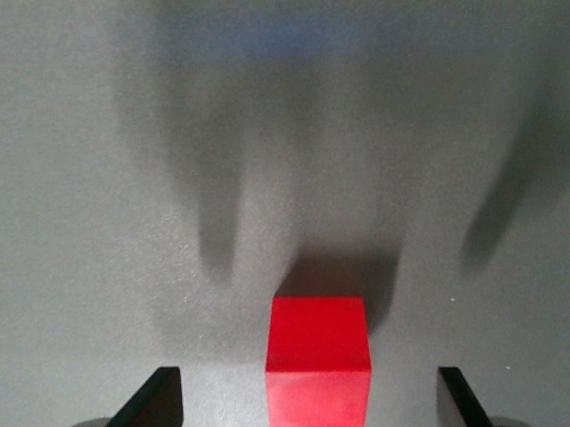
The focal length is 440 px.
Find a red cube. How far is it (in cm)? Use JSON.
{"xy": [317, 356], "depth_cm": 14.8}
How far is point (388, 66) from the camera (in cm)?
12.1
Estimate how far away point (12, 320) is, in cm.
17.6
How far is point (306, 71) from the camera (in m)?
0.12
